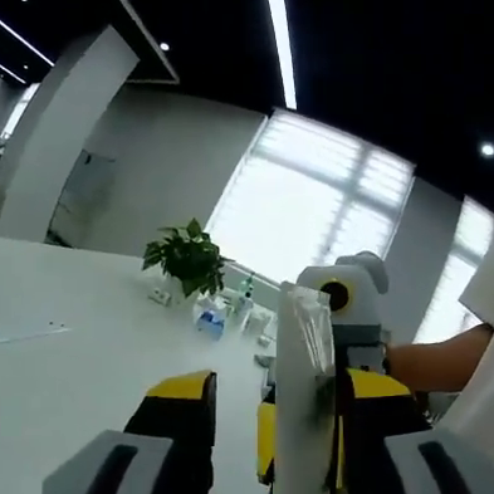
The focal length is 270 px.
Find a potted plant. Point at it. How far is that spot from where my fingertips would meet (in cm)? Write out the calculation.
Where the fingertips would meet: pixel (269, 354), depth ≈ 12.4 cm
Potted plant: pixel (191, 260), depth ≈ 102.2 cm
Forward = object depth − fingertip depth = 102.2 − 12.4 = 89.8 cm
Right of the fingertips ≈ -32.7 cm
Down from the fingertips ≈ -1.7 cm
Distance = √(forward² + right² + down²) = √(89.8² + (-32.7)² + (-1.7)²) = 95.6 cm
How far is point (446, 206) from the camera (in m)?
2.439
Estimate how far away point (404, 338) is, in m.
2.335
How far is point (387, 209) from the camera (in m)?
2.506
